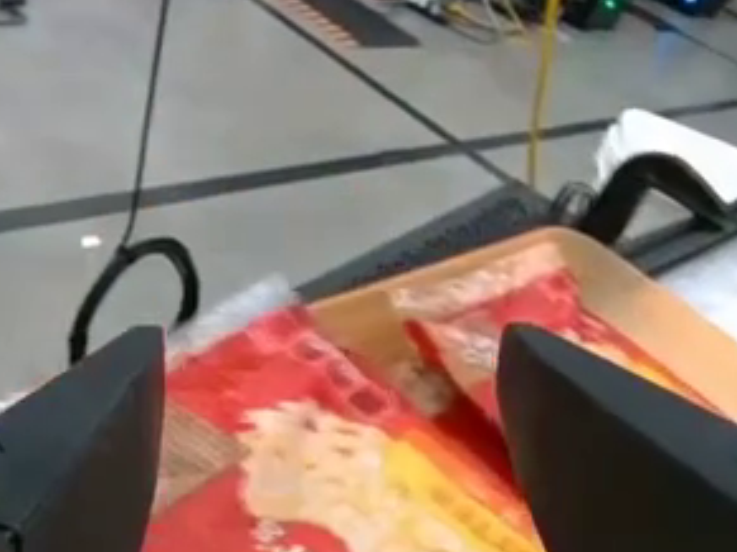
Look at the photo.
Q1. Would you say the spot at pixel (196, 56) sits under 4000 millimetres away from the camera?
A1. yes

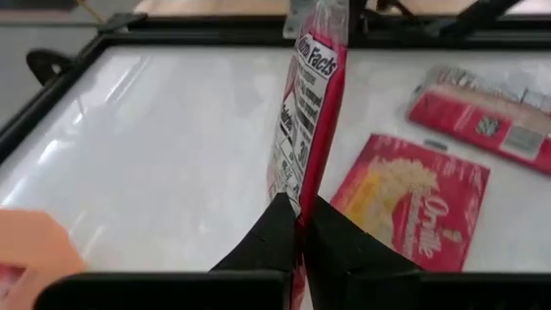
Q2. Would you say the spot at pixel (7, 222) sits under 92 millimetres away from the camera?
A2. no

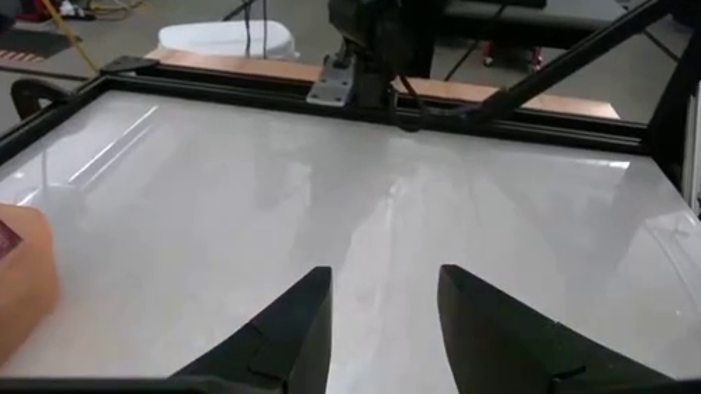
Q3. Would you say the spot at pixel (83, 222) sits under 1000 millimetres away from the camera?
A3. yes

